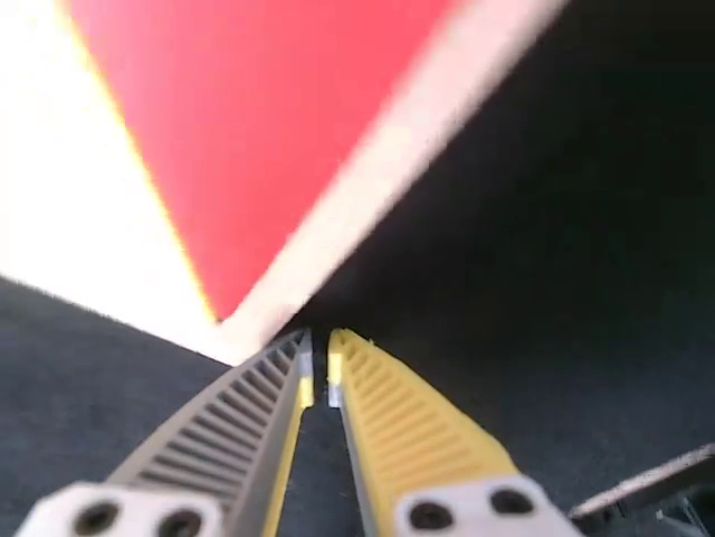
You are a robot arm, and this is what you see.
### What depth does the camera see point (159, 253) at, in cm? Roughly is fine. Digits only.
11

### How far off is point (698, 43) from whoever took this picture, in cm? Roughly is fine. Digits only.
8

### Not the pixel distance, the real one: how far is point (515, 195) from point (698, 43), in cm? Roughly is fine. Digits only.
4

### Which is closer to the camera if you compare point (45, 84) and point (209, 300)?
point (45, 84)

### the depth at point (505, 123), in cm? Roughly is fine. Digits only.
9

